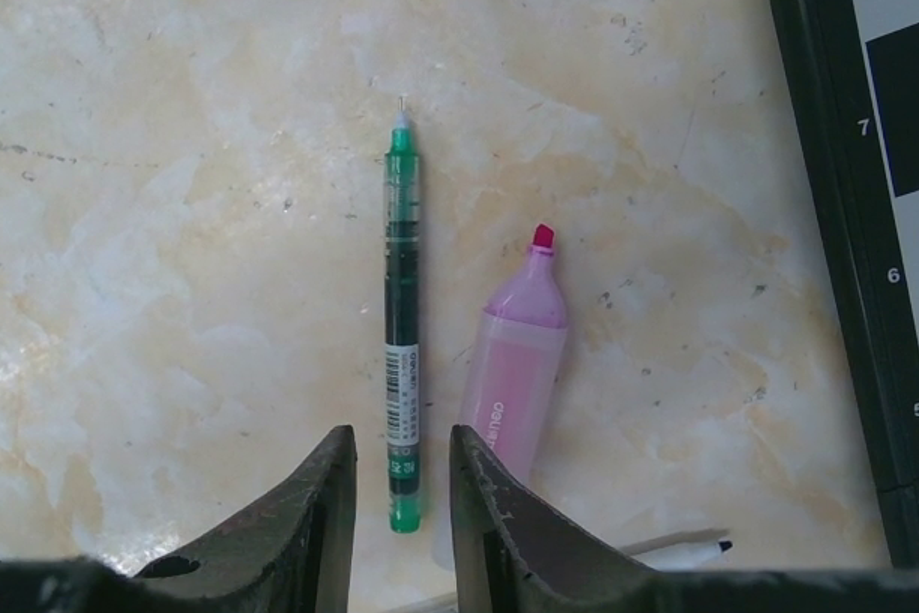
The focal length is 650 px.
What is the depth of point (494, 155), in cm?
17.5
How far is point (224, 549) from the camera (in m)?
0.079
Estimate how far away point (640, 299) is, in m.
0.180
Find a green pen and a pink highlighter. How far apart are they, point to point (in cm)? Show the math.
Green pen: at (400, 160), depth ≈ 17.0 cm
Pink highlighter: at (515, 362), depth ≈ 17.4 cm
Gap across the image ≈ 6.2 cm
Depth gap = 17.4 − 17.0 = 0.4 cm
Straight-line distance = √(gap across the image² + depth gap²) = √(6.2² + 0.4²) = 6.2 cm
